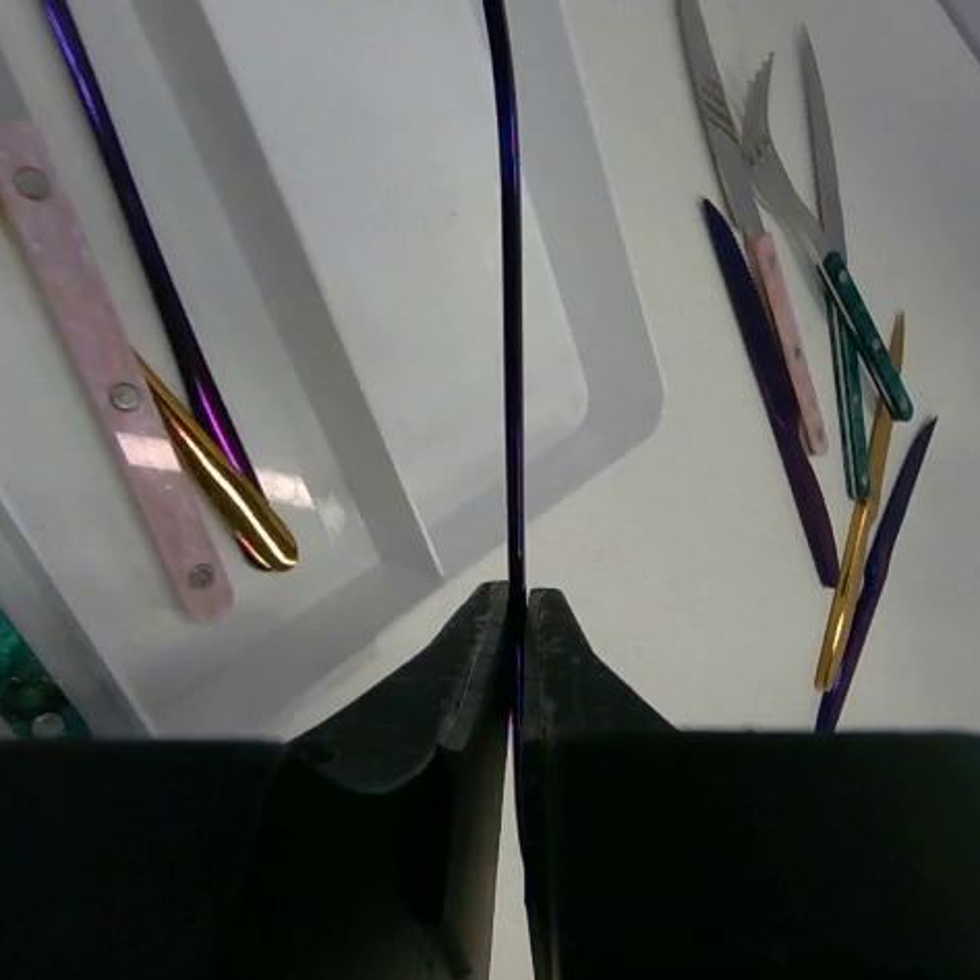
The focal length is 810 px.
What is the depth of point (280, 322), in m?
0.215
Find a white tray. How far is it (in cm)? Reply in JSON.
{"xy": [322, 191], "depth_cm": 21.9}
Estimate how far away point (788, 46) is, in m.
0.361
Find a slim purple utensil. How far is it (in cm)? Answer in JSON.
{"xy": [202, 392], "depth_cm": 20.0}
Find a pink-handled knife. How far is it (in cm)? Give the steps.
Pixel: (36, 206)
Opposite edges: (51, 313), (104, 289)
Size in pixels = sqrt((104 - 51)^2 + (313 - 289)^2) = 58 px
Real size: about 1.2 cm
Depth = focal length * real size / size in pixels = 810 * 1.2 / 58 = 16.8 cm
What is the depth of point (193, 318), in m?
0.200
